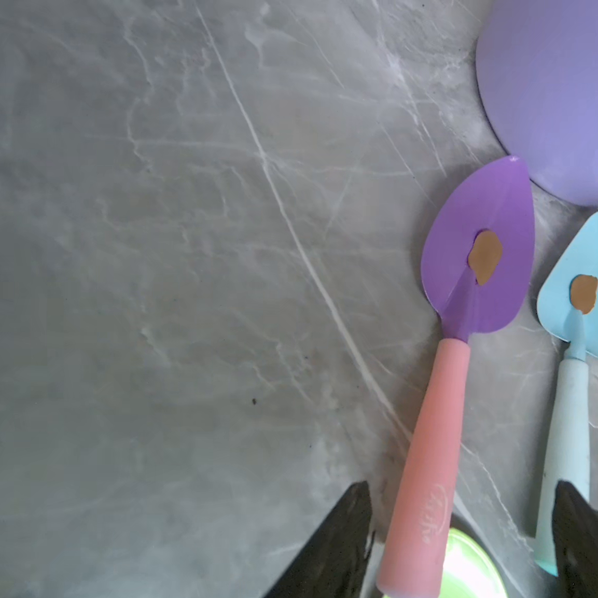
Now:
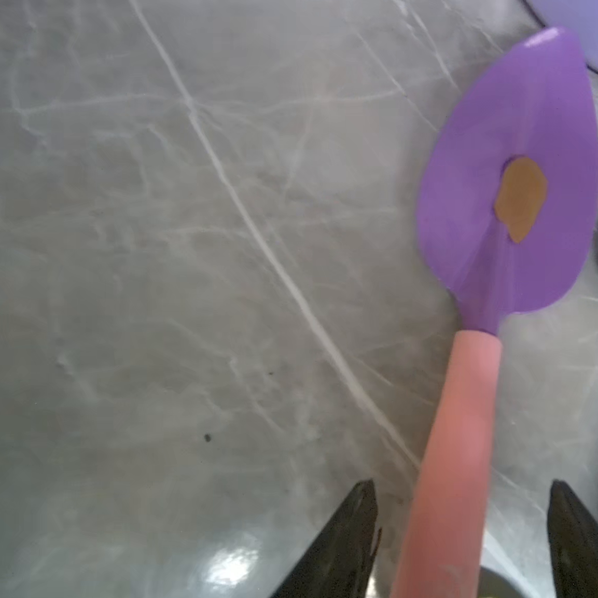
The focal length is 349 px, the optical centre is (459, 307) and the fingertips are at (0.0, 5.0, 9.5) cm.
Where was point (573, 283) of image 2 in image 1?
[515, 316]
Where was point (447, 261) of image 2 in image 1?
[438, 291]
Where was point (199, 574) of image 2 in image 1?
[238, 507]
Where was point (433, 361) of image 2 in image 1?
[421, 359]
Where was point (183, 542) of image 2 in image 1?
[228, 481]
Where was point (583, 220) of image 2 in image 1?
[523, 276]
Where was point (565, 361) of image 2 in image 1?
[507, 368]
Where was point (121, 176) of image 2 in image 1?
[206, 200]
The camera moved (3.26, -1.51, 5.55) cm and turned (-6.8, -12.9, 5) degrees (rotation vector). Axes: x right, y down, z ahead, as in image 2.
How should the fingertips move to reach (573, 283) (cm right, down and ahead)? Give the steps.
Match in image 1: (515, 316)
Lens distortion: small
Corrected for the turn = (515, 316) rotated by (6.8, 12.9, -5) degrees = (599, 265)
Parallax in x = 599 - 573 = 26 px
Pixels from centre = 599 - 459 = 140 px
Depth = (focal length * move right - pixels from centre * move ahead) / parallax = (349 * 3.26 - 140 * 5.55) / 26 = (1137.74 - 777) / 26 = 360.74 / 26 = 13.9 cm
Right of the camera = (x - centre x) * depth / focal length = (573 - 459) * 13.9 / 349 = 4.5 cm
Down from the camera = (y - centre y) * depth / focal length = (283 - 307) * 13.9 / 349 = -1.0 cm
Offset = (right, down, depth) - fingertips = (4.5, -1.0, 13.9) - (0.0, 5.0, 9.5) = (4.5, -6.0, 4.4) cm
Would closing now pinch that exact spot? no
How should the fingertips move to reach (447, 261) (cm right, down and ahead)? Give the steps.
Match in image 1: (438, 291)
Lens distortion: small
Corrected for the turn = (438, 291) rotated by (6.8, 12.9, -5) degrees = (514, 247)
Parallax in x = 514 - 447 = 67 px
Pixels from centre = 514 - 459 = 55 px
Depth = (focal length * move right - pixels from centre * move ahead) / parallax = (349 * 3.26 - 55 * 5.55) / 67 = (1137.74 - 305.25) / 67 = 832.49 / 67 = 12.4 cm
Right of the camera = (x - centre x) * depth / focal length = (447 - 459) * 12.4 / 349 = -0.4 cm
Down from the camera = (y - centre y) * depth / focal length = (261 - 307) * 12.4 / 349 = -1.6 cm
Offset = (right, down, depth) - fingertips = (-0.4, -1.6, 12.4) - (0.0, 5.0, 9.5) = (-0.4, -6.6, 2.9) cm
Would closing now pinch that exact spot? no
